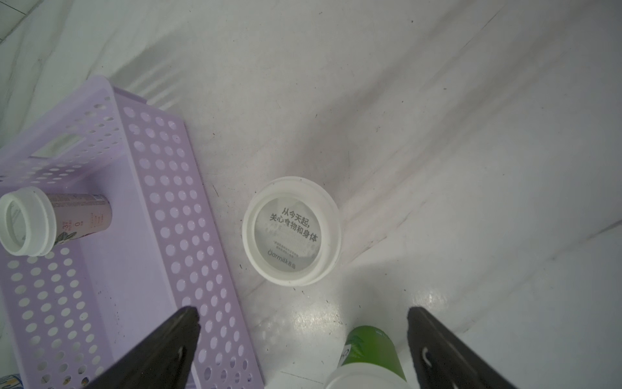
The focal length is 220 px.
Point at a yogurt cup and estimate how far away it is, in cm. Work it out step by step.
Position in the image: (292, 222)
Opposite edges: (242, 231), (341, 231)
Size in pixels = 341 − 242 = 99 px
Actual size ≈ 6.9 cm
Distance = focal length × actual size / size in pixels = 220 × 6.9 / 99 = 15.3 cm
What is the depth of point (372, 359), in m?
0.157
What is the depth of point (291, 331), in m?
0.234
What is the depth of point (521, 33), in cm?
16.1
